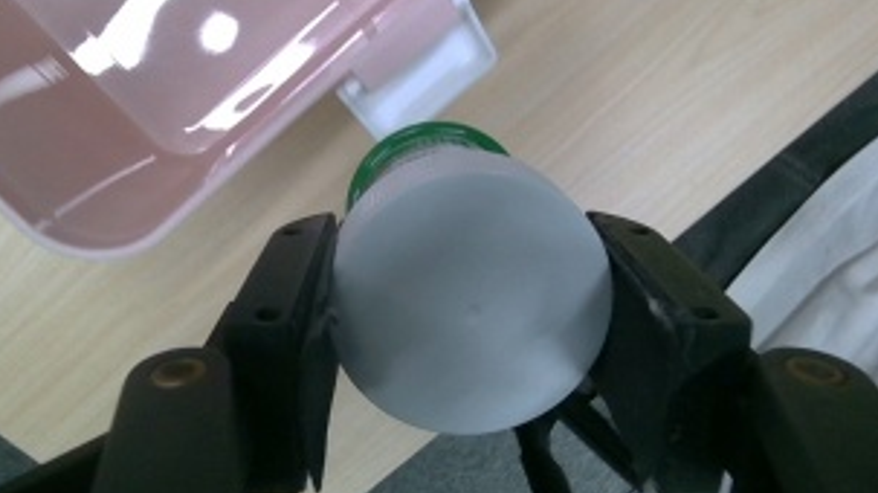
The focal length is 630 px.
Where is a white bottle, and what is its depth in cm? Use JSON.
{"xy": [467, 303], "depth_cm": 8.8}
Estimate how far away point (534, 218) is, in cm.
8.6
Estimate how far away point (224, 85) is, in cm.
28.1
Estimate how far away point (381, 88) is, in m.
0.19
